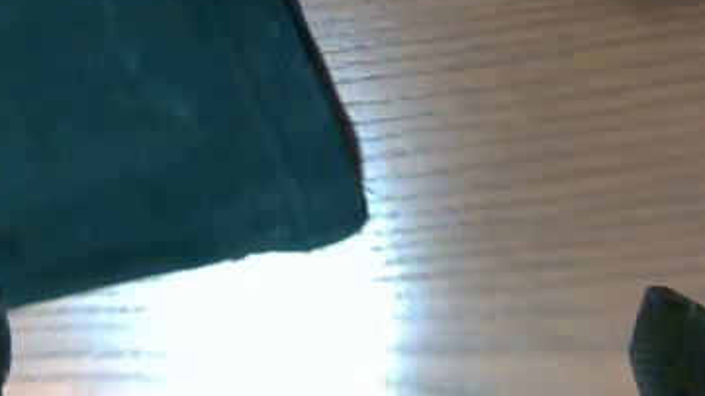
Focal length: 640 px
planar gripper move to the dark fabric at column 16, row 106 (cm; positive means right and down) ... [-7.8, -0.3]
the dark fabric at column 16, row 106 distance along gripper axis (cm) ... 7.6
